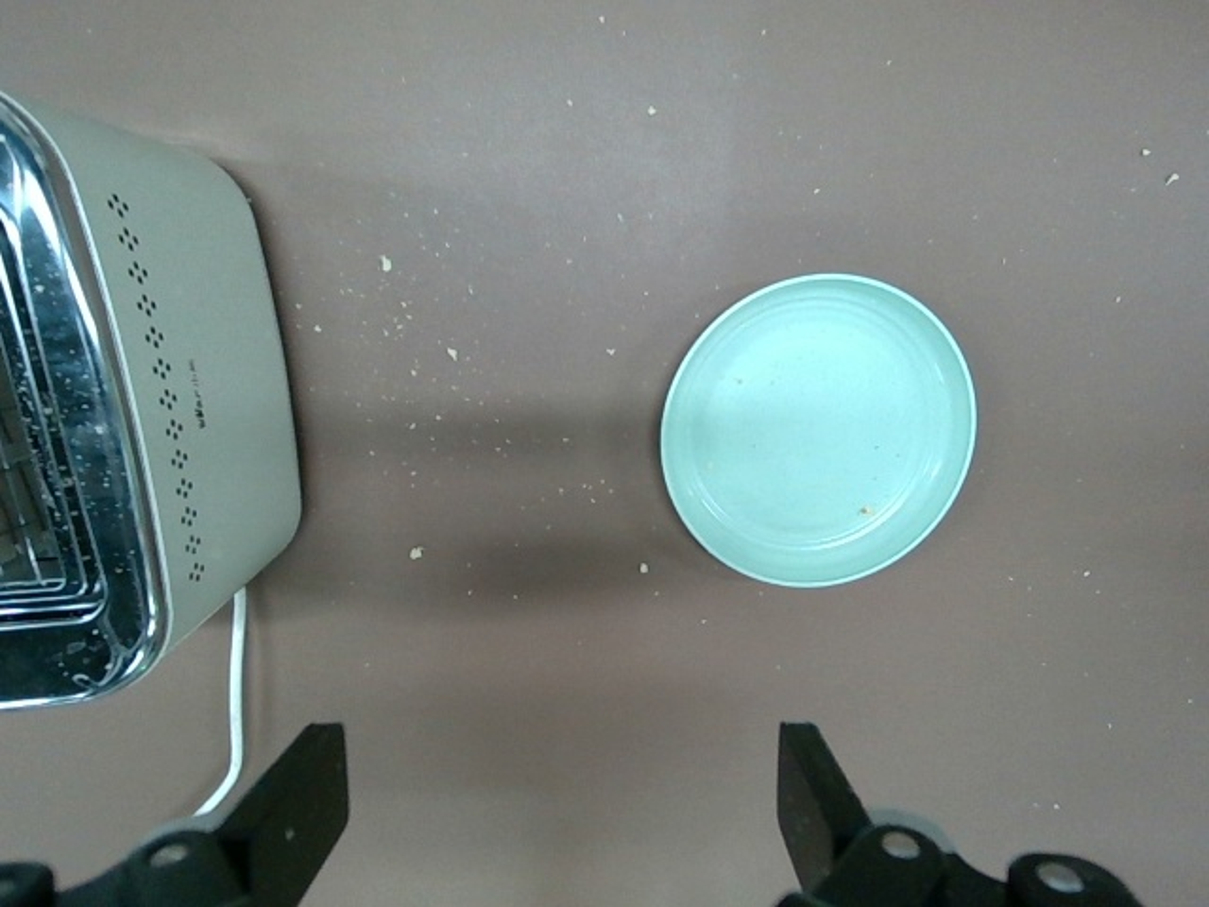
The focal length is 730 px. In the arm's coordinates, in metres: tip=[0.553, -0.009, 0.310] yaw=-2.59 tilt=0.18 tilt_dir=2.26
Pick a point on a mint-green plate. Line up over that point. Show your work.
Mint-green plate: at (820, 420)
Where the gripper would land: (580, 427)
Gap right in the picture: about 0.154 m
Gap up in the picture: about 0.000 m
Picture right, in the arm's axes = (cos(yaw), sin(yaw)) = (cos(-2.59), sin(-2.59)) = (-0.852, -0.524)
Picture up, in the arm's axes = (-sin(yaw), cos(yaw)) = (0.524, -0.852)
Move = gap right * picture right + gap up * picture up = 0.154 * (-0.852, -0.524) + 0.000 * (0.524, -0.852) = (-0.131, -0.081) m
Goal = tip + move = (0.553, -0.009) + (-0.131, -0.081) = (0.422, -0.090) m
Distance to move = sqrt((-0.131)^2 + (-0.081)^2) = 0.154 m
Lined up to begin with (within 0.02 m)? 0.154 >= 0.02, so no
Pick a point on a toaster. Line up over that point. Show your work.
Toaster: at (148, 454)
Where the gripper would land: (580, 427)
Gap right in the picture: about -0.171 m
Gap up in the picture: about 0.033 m (measured parallel to the ground, though from here the point appears below the landing spot)
Picture right, in the arm's axes = (cos(yaw), sin(yaw)) = (cos(-2.59), sin(-2.59)) = (-0.852, -0.524)
Picture up, in the arm's axes = (-sin(yaw), cos(yaw)) = (0.524, -0.852)
Move = gap right * picture right + gap up * picture up = -0.171 * (-0.852, -0.524) + 0.033 * (0.524, -0.852) = (0.163, 0.061) m
Goal = tip + move = (0.553, -0.009) + (0.163, 0.061) = (0.716, 0.052) m
Distance to move = sqrt(0.163^2 + 0.061^2) = 0.174 m
Lined up to begin with (within 0.02 m)? 0.174 >= 0.02, so no
